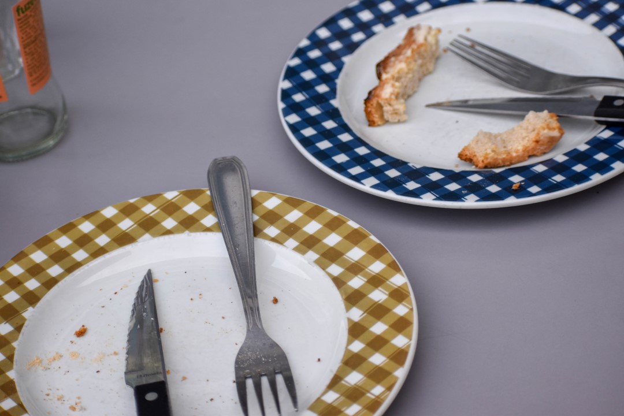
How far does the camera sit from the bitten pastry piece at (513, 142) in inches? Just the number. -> 23.1
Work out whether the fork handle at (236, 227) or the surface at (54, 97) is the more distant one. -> surface at (54, 97)
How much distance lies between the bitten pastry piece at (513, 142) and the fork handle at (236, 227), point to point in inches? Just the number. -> 6.0
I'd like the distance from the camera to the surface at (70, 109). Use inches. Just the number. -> 26.6
